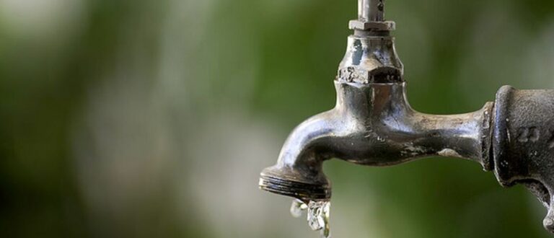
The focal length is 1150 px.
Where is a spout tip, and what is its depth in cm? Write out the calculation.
Location: (293, 186)
Endpoints: (260, 179), (330, 194)
Apparent span = sqrt((330 - 260)^2 + (194 - 179)^2) = 72 px
Real span ≈ 2.7 cm
Depth = focal length * real span / apparent span = 1150 * 2.7 / 72 = 43.1 cm
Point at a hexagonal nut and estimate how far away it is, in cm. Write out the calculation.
Location: (372, 25)
Endpoints: (348, 24), (395, 26)
Apparent span = sqrt((395 - 348)^2 + (26 - 24)^2) = 47 px
Real span ≈ 1.7 cm
Depth = focal length * real span / apparent span = 1150 * 1.7 / 47 = 41.6 cm
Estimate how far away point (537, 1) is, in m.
0.553
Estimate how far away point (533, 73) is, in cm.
55.5
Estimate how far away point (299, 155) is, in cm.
42.4
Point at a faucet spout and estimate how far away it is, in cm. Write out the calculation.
Location: (372, 125)
Endpoints: (262, 172), (491, 103)
Apparent span = sqrt((491 - 262)^2 + (172 - 103)^2) = 239 px
Real span ≈ 8.6 cm
Depth = focal length * real span / apparent span = 1150 * 8.6 / 239 = 41.4 cm
